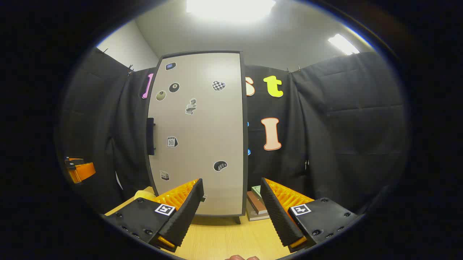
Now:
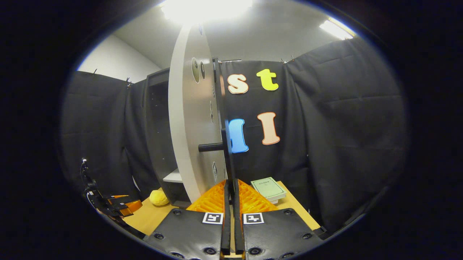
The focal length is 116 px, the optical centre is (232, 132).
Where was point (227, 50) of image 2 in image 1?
hidden
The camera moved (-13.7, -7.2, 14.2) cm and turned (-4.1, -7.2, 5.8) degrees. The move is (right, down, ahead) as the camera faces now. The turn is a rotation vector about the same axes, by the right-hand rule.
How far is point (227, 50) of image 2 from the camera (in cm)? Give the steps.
Same point in image 1: hidden, so can't triangulate
Depth ≈ 95.8 cm
